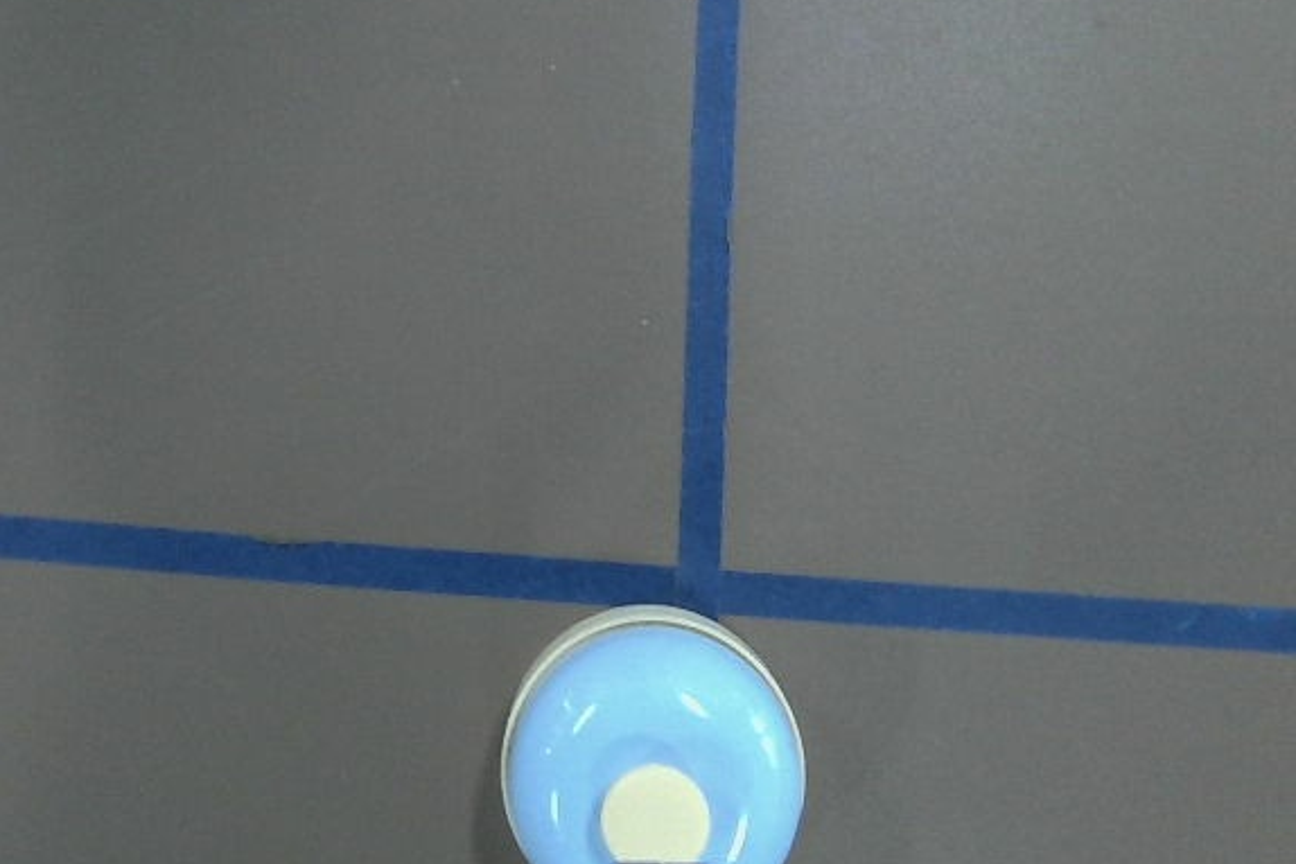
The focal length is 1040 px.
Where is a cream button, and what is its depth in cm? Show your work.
Position in the image: (651, 810)
Edges: (601, 814), (710, 814)
Apparent span = 710 - 601 = 109 px
Physical span ≈ 1.9 cm
Distance = focal length * physical span / apparent span = 1040 * 1.9 / 109 = 18.1 cm
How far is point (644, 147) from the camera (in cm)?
24.3
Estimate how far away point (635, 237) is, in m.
0.241
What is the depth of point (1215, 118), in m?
0.240
